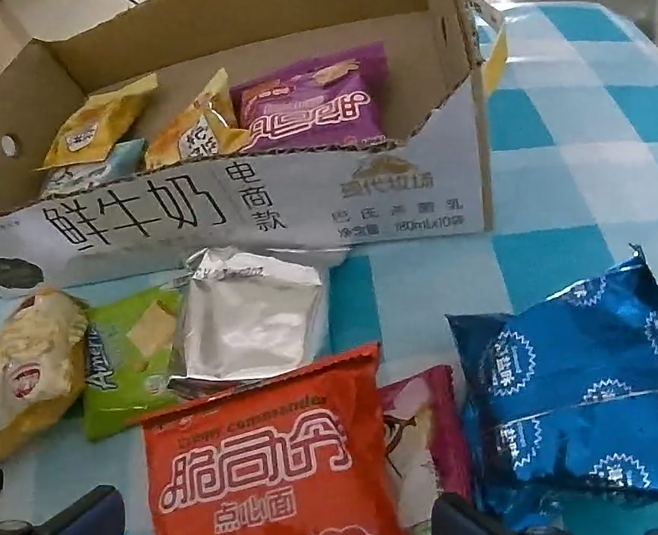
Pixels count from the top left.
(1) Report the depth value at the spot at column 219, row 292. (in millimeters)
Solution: ~213 millimeters
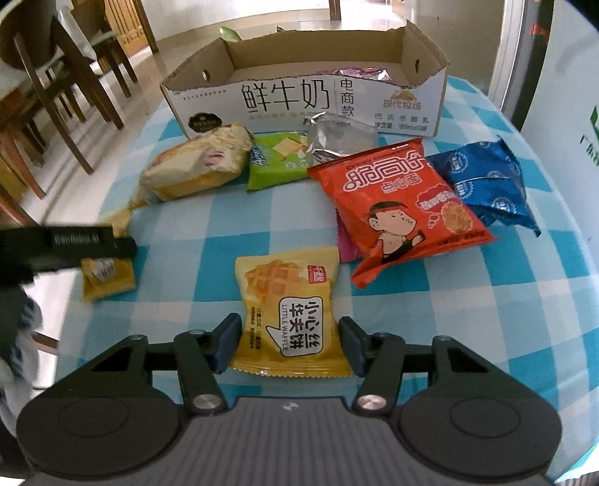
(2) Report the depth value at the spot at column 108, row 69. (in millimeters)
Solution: ~1933 millimeters
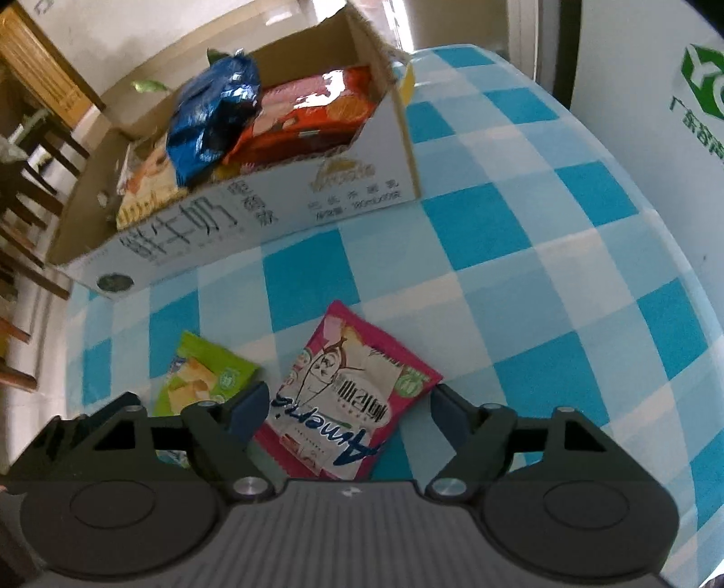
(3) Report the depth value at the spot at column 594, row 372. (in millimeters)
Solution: ~144 millimeters
